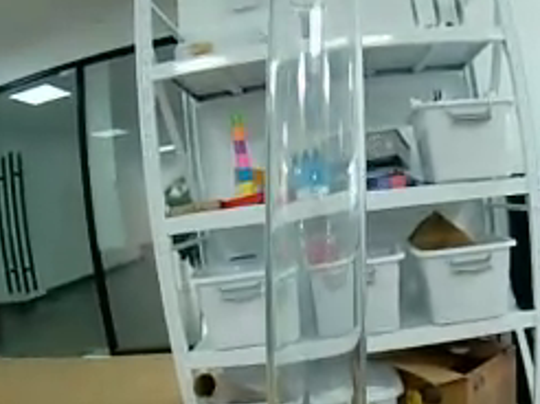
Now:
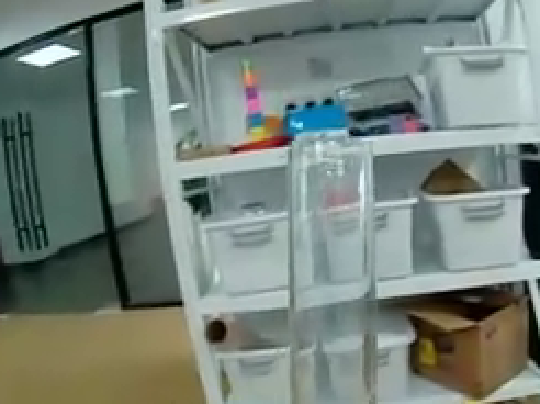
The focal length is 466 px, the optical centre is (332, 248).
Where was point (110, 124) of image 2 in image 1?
[100, 164]
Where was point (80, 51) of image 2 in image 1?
[71, 92]
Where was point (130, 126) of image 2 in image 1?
[120, 166]
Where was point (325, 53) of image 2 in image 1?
hidden
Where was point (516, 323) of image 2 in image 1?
[504, 373]
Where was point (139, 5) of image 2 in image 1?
[130, 50]
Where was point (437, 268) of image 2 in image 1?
[425, 322]
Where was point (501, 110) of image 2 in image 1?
[489, 162]
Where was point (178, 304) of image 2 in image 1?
[167, 351]
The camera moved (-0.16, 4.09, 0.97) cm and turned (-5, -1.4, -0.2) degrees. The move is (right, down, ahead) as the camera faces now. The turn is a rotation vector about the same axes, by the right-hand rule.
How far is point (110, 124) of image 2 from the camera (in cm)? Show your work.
Same point in image 1: (100, 164)
Lens distortion: too large to triangulate
Depth ≈ 303.5 cm
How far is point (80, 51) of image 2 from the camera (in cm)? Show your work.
Same point in image 1: (71, 92)
Lens distortion: too large to triangulate
Depth ≈ 290.0 cm
